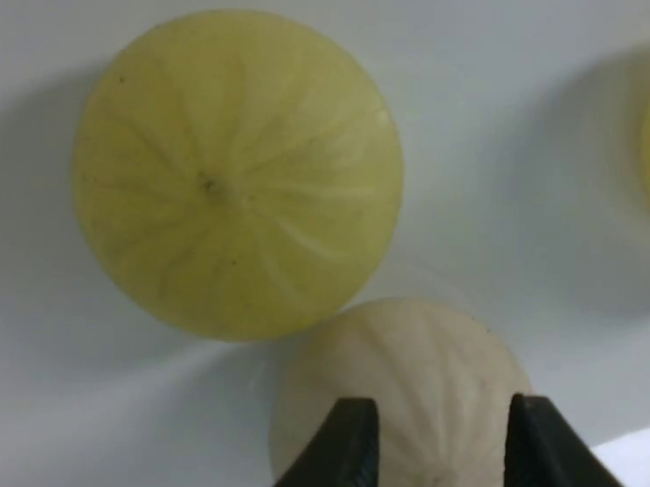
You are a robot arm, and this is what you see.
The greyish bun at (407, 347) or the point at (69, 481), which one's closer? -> The greyish bun at (407, 347), I think.
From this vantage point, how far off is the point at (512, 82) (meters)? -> It's about 0.163 meters away.
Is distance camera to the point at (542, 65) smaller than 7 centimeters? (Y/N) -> N
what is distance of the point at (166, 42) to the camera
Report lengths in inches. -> About 5.1 inches from the camera.
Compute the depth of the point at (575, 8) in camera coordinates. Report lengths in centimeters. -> The point at (575, 8) sits about 16.1 centimeters away.
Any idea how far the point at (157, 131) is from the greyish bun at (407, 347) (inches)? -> About 2.2 inches.
